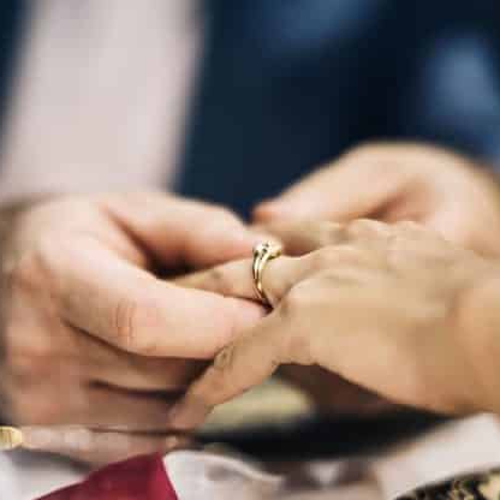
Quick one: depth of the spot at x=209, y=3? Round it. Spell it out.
Twenty-seven inches
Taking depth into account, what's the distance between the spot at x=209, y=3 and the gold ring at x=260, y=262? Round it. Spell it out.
Ten inches
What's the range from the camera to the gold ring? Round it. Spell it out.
Eighteen inches
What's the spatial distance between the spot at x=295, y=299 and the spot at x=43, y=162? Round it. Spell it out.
Ten inches
